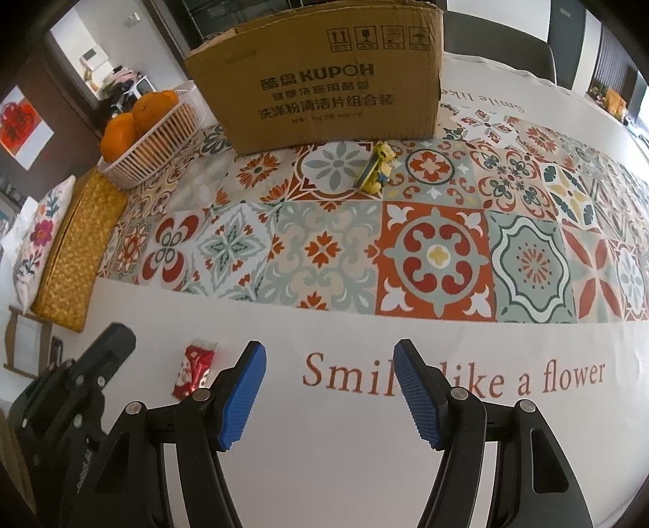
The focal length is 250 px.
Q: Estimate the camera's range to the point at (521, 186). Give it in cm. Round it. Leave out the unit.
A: 19
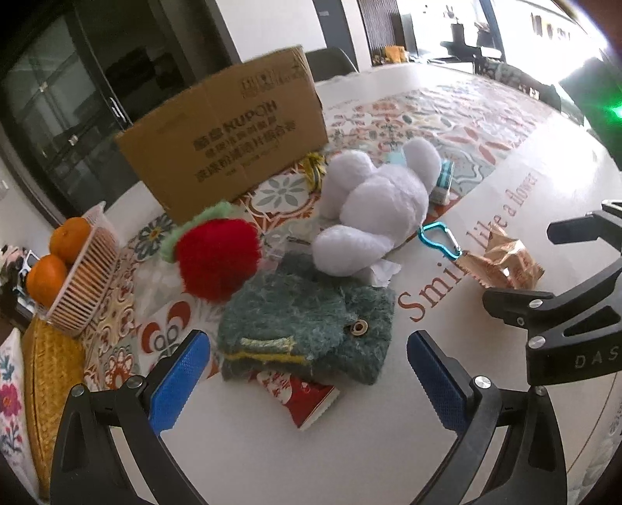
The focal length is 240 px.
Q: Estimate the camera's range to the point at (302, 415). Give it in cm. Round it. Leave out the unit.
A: 12
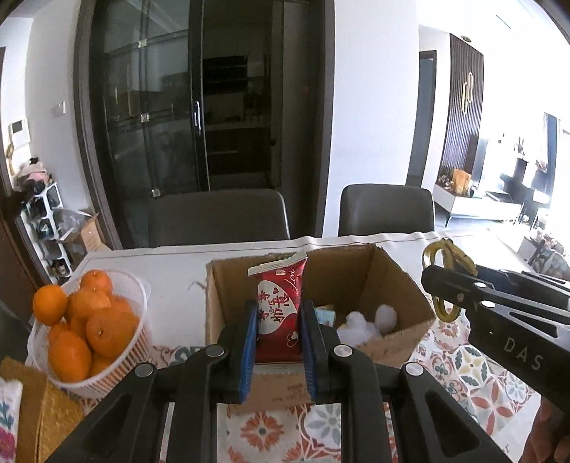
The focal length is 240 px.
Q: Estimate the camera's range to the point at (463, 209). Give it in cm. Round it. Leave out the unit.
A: 216
